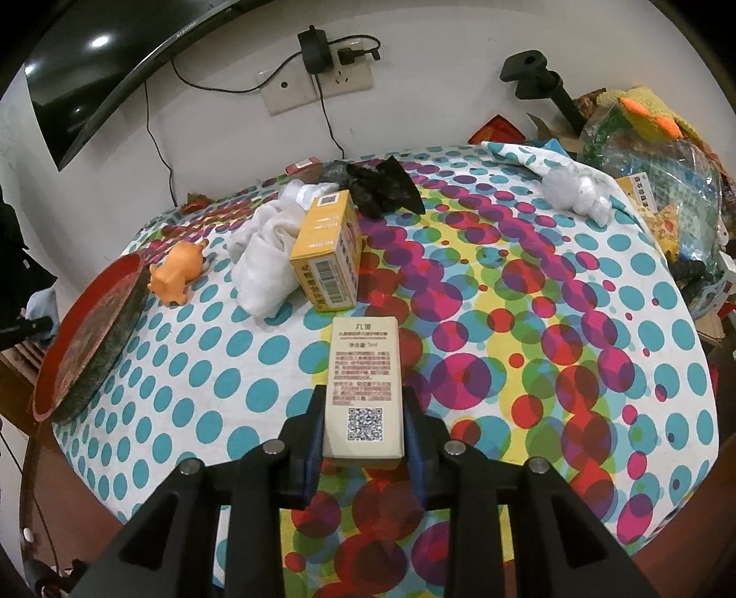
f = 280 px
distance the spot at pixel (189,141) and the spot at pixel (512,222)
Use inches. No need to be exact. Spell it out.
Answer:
Twenty-two inches.
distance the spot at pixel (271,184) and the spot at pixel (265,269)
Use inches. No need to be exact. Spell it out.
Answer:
Thirteen inches.
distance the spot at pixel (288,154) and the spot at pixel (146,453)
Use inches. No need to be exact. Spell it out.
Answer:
Eighteen inches.
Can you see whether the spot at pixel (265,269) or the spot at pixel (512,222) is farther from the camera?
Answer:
The spot at pixel (512,222).
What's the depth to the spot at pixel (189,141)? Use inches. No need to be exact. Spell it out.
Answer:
Fifteen inches.
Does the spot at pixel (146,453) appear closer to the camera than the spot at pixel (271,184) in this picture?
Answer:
Yes.
